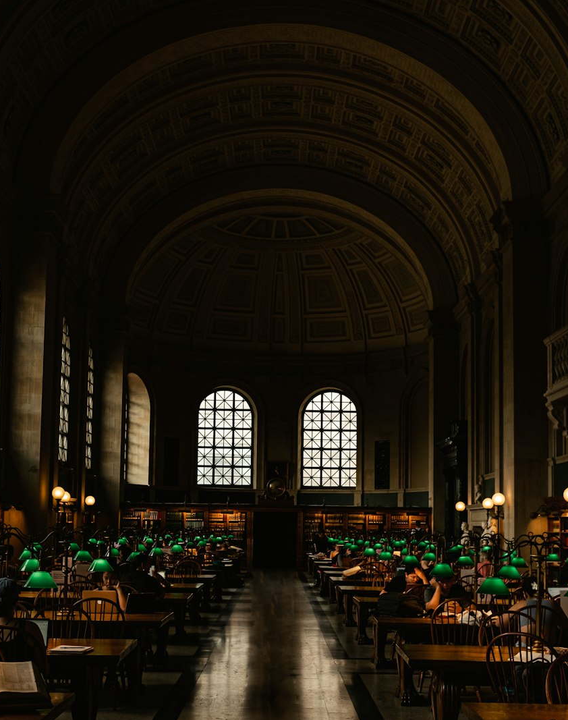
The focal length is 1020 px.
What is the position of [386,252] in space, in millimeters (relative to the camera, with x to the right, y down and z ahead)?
(4172, -4378, 41433)

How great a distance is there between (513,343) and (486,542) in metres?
4.96

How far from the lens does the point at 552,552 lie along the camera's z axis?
69.8ft

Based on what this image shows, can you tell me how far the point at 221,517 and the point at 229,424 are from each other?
21.6 feet

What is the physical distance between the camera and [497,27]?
2400cm

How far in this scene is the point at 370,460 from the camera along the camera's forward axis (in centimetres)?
4402

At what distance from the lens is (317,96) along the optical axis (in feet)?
104

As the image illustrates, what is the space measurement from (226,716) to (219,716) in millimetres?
72

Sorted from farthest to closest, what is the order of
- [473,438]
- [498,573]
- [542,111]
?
[473,438] > [542,111] > [498,573]

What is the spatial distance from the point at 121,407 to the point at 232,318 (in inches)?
380

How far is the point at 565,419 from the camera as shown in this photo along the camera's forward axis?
19.1 m

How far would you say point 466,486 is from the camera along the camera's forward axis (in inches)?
1276

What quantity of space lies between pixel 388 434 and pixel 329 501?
3.87 metres

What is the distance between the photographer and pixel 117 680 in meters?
11.4

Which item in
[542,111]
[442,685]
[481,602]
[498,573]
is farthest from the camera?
[542,111]

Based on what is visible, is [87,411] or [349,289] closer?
[87,411]

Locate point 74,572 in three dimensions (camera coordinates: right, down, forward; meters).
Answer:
(-3.20, 3.25, 15.63)

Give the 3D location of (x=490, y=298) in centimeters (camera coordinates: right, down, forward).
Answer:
(610, -182, 3007)

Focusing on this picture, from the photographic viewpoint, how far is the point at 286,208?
39.1 meters

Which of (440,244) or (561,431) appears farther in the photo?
(440,244)

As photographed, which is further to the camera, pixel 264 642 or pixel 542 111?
pixel 542 111

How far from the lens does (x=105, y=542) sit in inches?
955

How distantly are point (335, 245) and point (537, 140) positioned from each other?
17.7 meters
